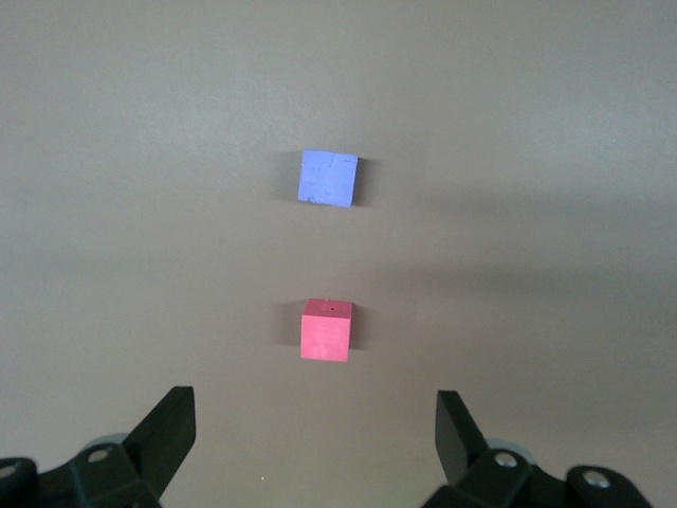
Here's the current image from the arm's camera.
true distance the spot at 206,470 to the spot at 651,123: 780 mm.
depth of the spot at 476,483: 95 mm.
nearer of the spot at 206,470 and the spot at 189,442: The spot at 189,442.
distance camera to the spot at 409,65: 485 mm.
